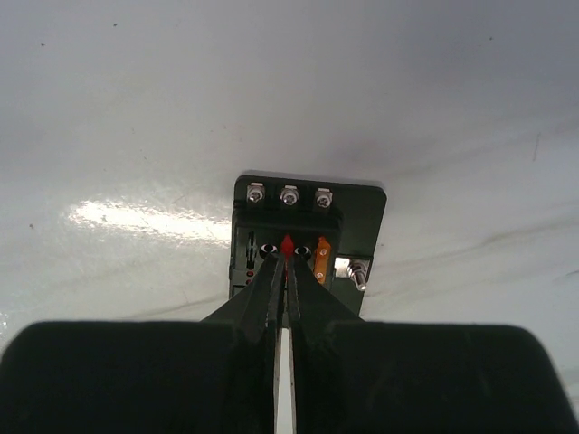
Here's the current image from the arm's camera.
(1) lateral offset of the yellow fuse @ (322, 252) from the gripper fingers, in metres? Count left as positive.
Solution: -0.019
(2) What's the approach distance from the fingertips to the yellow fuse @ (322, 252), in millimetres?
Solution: 8
